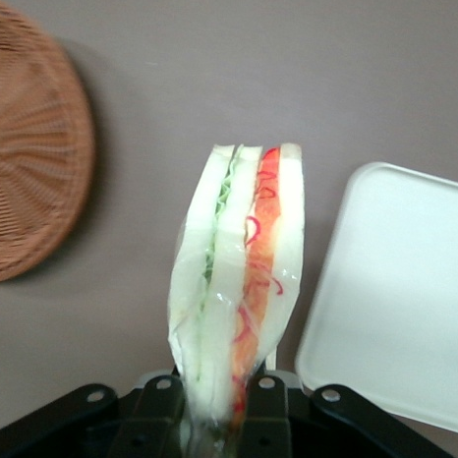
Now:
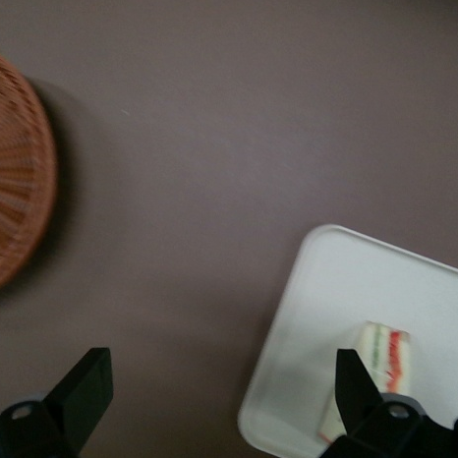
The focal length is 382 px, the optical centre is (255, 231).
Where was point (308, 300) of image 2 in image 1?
[357, 241]
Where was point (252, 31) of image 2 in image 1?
out of view
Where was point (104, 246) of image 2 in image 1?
[146, 205]
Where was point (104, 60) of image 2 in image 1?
[124, 9]
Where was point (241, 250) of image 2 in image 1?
hidden
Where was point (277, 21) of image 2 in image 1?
out of view
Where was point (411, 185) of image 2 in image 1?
[456, 114]
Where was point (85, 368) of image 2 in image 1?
on the gripper
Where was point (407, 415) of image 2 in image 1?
on the gripper
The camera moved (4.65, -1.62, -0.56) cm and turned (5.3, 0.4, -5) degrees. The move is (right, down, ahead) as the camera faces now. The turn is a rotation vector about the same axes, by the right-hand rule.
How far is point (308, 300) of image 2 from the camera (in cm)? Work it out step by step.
Same point in image 1: (357, 241)
Lens distortion: small
With the camera's turn undone = (357, 241) rotated by (-5.3, -0.4, 5) degrees = (352, 285)
Parallax in x = 352 − 308 = 44 px
Pixels from centre = 352 − 255 = 97 px
Depth = (focal length × move right − pixels from centre × move ahead) ÷ parallax = (382 × 4.65 − 97 × (-0.56)) ÷ 44 = (1776.3 − (-54.32)) ÷ 44 = 1830.62 ÷ 44 = 41.6 cm
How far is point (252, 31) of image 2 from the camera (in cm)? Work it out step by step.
Same point in image 1: out of view, so can't triangulate
Depth by eye ≈ 41.6 cm
